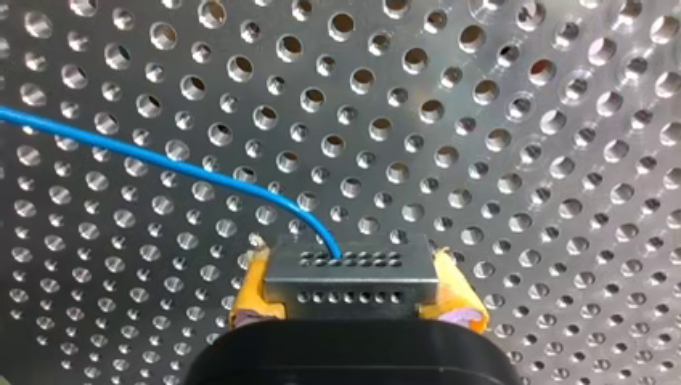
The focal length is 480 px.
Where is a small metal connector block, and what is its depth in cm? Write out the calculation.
Position in the image: (371, 284)
Edges: (265, 283), (437, 277)
Size in the image = √((437 − 265)² + (283 − 277)²) = 172 px
Physical size ≈ 3.9 cm
Distance from the camera = focal length × physical size / size in the image = 480 × 3.9 / 172 = 10.9 cm
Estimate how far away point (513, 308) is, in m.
0.229
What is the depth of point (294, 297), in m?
0.110
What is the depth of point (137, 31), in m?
0.172
